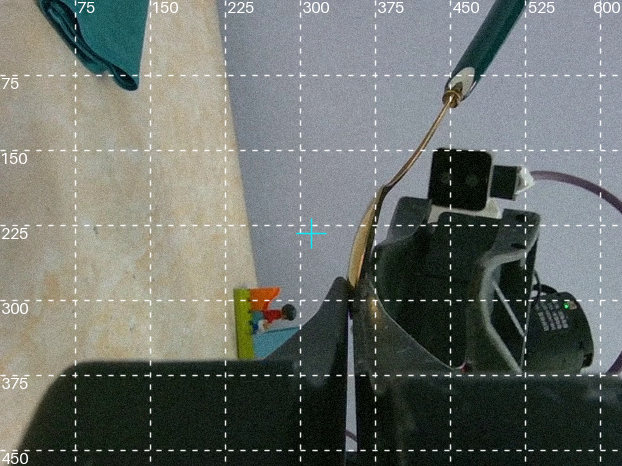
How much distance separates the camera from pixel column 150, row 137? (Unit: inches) 16 in
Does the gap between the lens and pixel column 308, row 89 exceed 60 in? no
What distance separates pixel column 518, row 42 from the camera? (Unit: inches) 25 in
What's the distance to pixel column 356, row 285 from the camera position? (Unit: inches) 5 in
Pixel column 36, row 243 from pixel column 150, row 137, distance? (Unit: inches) 7 in
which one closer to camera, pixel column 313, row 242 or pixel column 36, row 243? pixel column 36, row 243
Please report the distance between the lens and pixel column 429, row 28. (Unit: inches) 26 in
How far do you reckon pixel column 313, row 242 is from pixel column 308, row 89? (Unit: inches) 10 in
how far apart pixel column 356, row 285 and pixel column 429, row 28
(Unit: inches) 26 in
